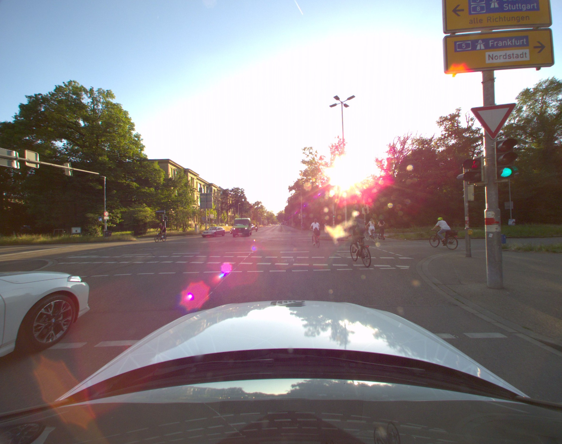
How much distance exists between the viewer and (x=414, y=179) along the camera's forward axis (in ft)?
100

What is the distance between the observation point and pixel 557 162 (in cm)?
3663

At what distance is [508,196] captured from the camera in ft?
102

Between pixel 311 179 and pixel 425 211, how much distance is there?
21480mm

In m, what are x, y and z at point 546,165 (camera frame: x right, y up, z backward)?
(39.87, 8.33, -32.08)

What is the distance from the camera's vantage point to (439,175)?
2916 centimetres

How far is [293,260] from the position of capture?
8613mm

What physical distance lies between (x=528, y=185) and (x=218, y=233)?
45.9m

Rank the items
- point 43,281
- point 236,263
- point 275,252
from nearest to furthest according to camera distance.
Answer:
point 43,281 < point 236,263 < point 275,252

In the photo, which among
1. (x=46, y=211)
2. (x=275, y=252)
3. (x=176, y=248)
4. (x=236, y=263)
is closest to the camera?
(x=236, y=263)

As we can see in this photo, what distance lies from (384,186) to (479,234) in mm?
25695

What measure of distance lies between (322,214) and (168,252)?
31.3 meters

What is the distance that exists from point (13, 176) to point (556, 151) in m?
82.7

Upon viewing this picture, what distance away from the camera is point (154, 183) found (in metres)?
39.8

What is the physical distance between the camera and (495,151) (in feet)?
14.7

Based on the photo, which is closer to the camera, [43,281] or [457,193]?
[43,281]

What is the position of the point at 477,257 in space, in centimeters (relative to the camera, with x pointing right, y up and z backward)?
(750, -141, -818)

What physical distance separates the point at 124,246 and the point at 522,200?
172 ft

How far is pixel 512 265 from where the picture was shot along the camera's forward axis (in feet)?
21.9

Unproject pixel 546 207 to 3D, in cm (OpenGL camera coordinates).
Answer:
(4256, 215, -3420)

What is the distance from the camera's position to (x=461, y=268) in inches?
257

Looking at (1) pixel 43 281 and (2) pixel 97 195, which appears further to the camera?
(2) pixel 97 195

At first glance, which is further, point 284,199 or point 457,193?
point 284,199
